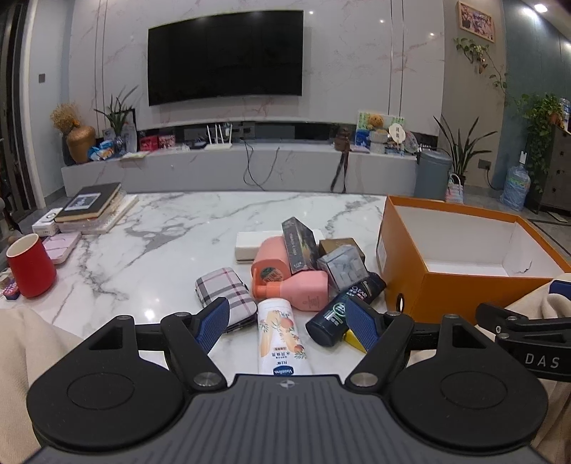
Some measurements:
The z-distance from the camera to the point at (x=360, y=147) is 189.3 centimetres.
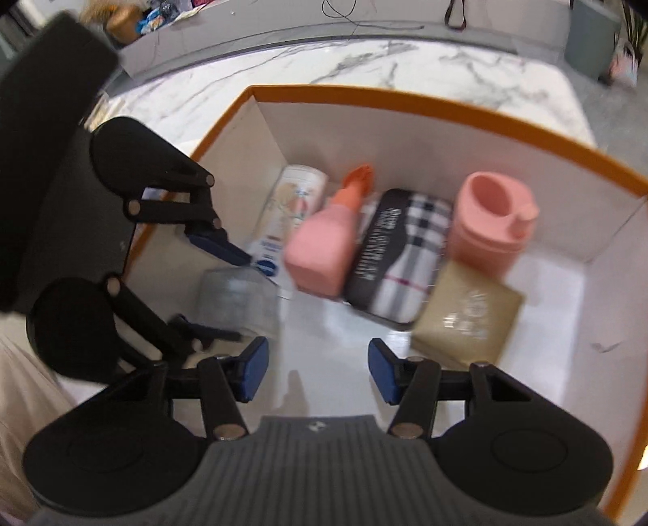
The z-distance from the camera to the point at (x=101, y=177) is 9.3 centimetres.
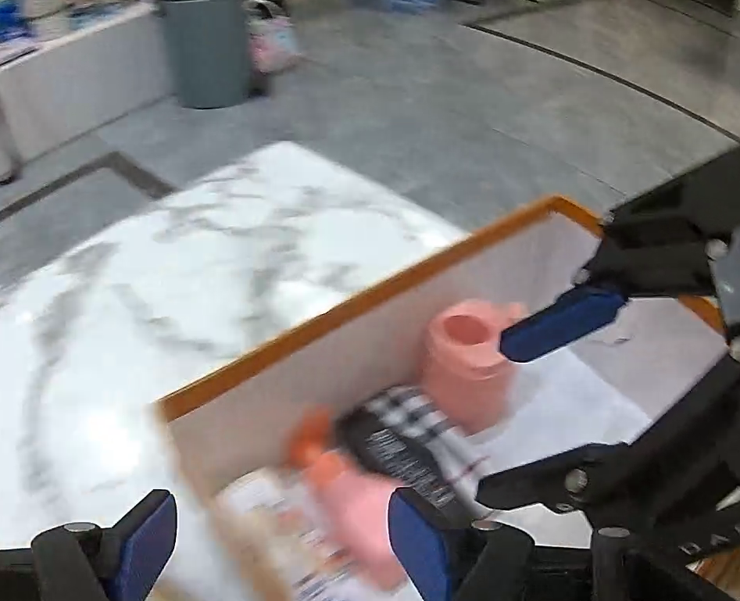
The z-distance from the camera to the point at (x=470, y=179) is 134.0 centimetres.
